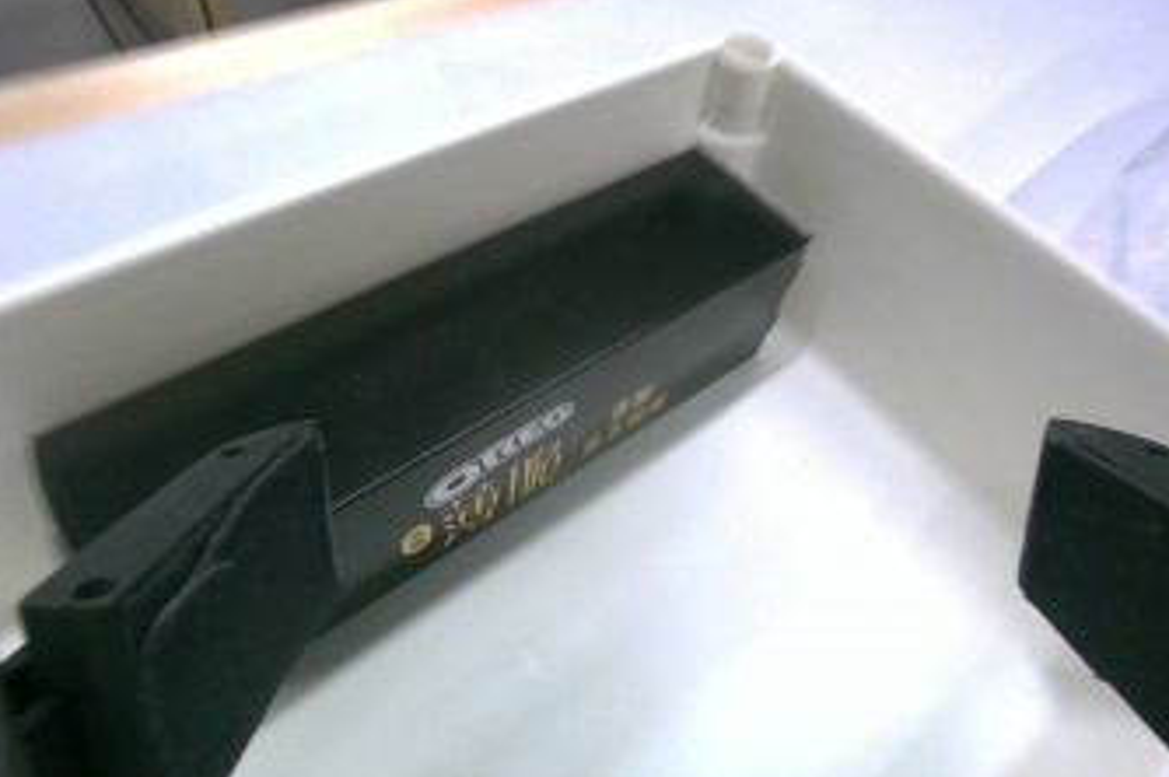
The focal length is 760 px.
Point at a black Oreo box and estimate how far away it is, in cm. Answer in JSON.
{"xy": [435, 404], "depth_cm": 16.8}
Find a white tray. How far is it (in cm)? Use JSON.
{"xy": [911, 316], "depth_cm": 22.3}
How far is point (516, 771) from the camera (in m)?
0.177
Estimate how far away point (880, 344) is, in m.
0.236
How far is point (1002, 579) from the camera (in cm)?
22.0
